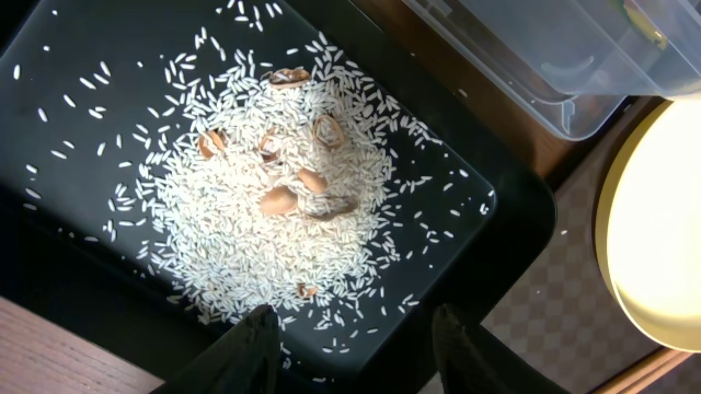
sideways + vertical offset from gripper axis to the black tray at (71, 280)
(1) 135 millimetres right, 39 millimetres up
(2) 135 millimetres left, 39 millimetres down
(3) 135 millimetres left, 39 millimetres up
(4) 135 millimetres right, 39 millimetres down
(2)
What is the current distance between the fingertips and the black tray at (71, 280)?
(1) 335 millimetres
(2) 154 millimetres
(2)
